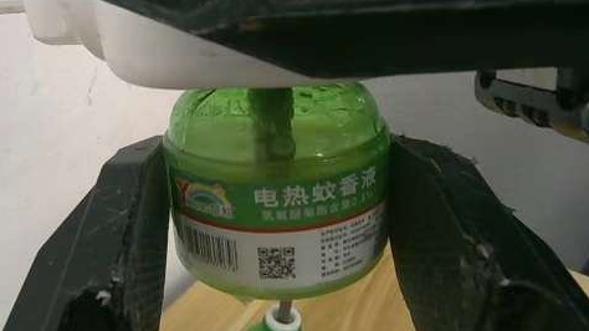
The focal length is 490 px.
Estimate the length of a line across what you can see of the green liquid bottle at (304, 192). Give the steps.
Physical span ≈ 3.8 cm
Edge pixels: (170, 199), (387, 189)
Apparent span = √((387 − 170)² + (199 − 189)²) = 217 px
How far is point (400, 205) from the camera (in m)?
0.085
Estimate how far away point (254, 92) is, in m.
0.079
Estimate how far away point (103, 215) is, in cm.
6.9
